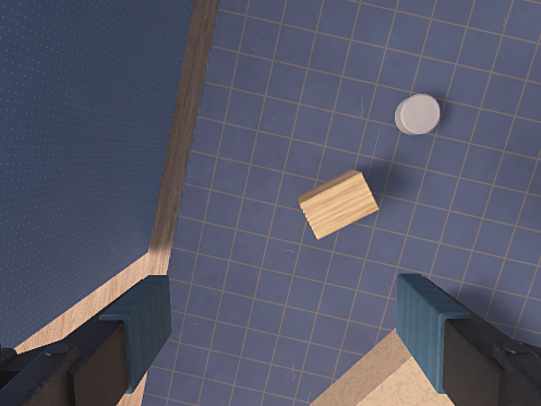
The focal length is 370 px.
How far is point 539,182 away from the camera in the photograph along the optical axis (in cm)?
33.4

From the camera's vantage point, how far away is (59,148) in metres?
0.677

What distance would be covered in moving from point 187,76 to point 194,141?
0.994m

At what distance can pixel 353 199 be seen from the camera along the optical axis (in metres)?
0.293

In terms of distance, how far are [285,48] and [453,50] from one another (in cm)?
14.8

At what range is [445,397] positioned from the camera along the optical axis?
312 mm

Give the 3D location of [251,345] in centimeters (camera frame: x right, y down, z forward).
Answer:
(-1.9, 14.2, 36.8)

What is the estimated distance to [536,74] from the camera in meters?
0.322

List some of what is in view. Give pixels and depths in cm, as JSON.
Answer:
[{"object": "cylinder", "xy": [418, 115], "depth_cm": 31.1}, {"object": "block", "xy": [337, 203], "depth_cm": 29.4}]

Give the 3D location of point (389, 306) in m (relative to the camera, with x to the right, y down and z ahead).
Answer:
(0.116, 0.100, 0.356)

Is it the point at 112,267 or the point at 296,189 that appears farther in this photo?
the point at 112,267

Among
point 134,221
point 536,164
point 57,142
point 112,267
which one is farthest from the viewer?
point 134,221

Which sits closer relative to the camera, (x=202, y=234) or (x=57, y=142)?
(x=202, y=234)

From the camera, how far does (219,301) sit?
0.363 m

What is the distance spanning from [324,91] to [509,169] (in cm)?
18.4

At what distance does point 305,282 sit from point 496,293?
183 millimetres

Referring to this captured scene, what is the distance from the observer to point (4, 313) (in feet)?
2.071

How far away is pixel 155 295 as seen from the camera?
0.402ft
